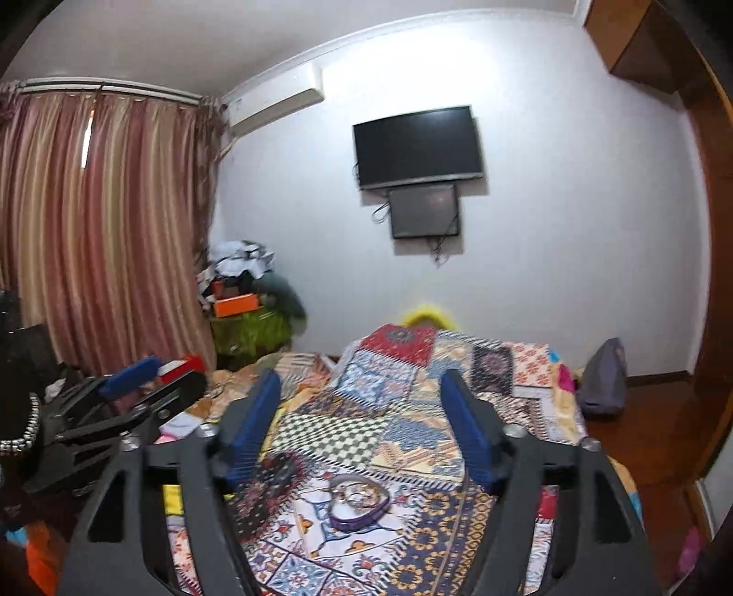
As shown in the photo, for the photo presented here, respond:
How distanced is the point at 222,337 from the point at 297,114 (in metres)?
1.701

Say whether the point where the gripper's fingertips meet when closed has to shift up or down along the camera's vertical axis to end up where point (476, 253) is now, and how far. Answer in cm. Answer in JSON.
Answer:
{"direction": "up", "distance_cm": 31.6}

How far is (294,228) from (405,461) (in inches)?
69.99

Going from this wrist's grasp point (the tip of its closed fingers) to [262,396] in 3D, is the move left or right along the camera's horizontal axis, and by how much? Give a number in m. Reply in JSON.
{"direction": "left", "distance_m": 0.037}

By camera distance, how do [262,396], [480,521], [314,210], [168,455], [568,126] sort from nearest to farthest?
[168,455], [262,396], [480,521], [568,126], [314,210]

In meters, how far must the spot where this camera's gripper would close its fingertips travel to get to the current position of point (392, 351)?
0.828

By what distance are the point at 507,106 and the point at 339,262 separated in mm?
1478

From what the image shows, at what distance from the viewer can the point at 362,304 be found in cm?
185.5

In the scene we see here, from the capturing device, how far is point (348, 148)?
1629 mm

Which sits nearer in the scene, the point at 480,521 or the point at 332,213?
the point at 480,521

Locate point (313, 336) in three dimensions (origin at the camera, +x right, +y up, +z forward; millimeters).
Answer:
(-333, -245, 2084)

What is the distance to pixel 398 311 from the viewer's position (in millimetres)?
1766

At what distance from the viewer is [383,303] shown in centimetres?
179.2

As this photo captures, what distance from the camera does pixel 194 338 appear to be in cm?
178.1

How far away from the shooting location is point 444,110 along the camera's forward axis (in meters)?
1.272

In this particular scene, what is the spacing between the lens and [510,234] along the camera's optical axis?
4.495 ft

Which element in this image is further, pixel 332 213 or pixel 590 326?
pixel 332 213

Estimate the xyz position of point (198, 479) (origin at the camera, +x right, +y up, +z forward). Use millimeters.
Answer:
(-45, -50, 59)

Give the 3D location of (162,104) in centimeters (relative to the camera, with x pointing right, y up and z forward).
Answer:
(-159.6, 162.0, 145.0)

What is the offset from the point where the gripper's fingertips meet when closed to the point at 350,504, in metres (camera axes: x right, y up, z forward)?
(-0.012, -0.270, 0.222)

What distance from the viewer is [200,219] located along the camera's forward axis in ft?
6.646

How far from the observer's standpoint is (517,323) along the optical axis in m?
1.461

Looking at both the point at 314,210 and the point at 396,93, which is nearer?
the point at 396,93

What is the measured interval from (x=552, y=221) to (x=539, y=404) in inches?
42.97

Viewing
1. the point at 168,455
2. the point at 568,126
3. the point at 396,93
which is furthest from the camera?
the point at 396,93

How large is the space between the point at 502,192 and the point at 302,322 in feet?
5.300

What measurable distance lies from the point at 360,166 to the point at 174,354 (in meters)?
1.770
